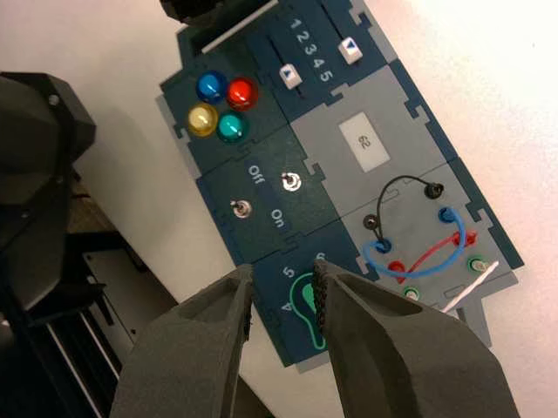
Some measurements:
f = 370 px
**Question:** The grey display at [359, 141] is how far from the camera?
**Answer:** It's about 333 mm away.

**Question:** Estimate how far pixel [312, 26] lies from the top switch at [293, 181] in the physical scene.
**Answer:** Approximately 145 mm.

**Question:** Looking at this photo, what's the depth of pixel [264, 380]?
**Answer:** Its depth is about 433 mm.

